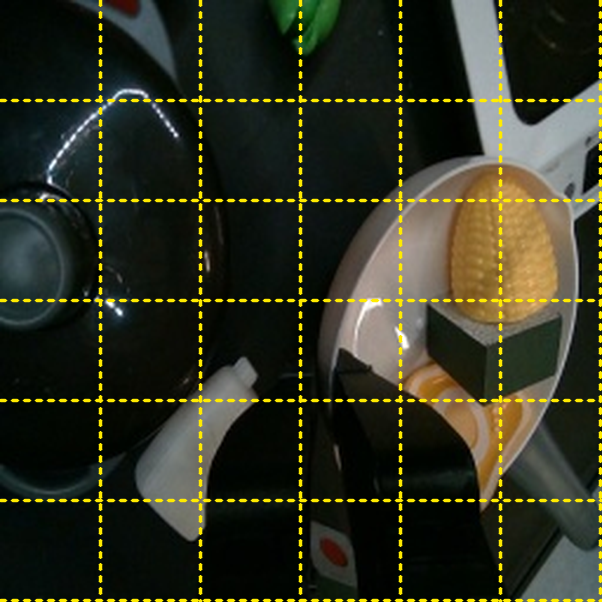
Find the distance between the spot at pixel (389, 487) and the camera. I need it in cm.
About 7.1 cm.
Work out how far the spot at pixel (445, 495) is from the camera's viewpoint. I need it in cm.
About 7.1 cm.
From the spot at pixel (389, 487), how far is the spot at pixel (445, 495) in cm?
About 1.1 cm.
